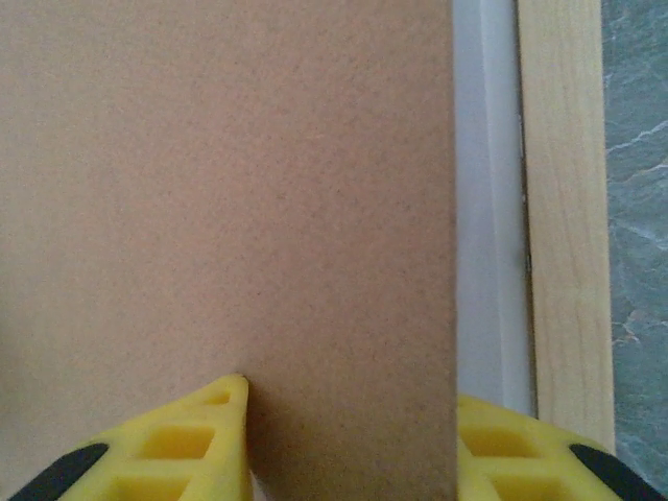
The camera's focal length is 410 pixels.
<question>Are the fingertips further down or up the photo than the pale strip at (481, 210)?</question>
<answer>down</answer>
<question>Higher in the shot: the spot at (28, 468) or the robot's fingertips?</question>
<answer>the robot's fingertips</answer>
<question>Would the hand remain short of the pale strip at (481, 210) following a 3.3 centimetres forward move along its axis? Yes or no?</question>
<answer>yes</answer>
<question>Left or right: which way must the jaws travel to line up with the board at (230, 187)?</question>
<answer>left</answer>
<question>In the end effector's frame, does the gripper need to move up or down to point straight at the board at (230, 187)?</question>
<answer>up</answer>
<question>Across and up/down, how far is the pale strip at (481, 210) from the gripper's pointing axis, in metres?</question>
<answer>0.044 metres to the right, then 0.027 metres up</answer>
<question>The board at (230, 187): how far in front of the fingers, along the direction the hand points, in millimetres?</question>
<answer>12 millimetres</answer>
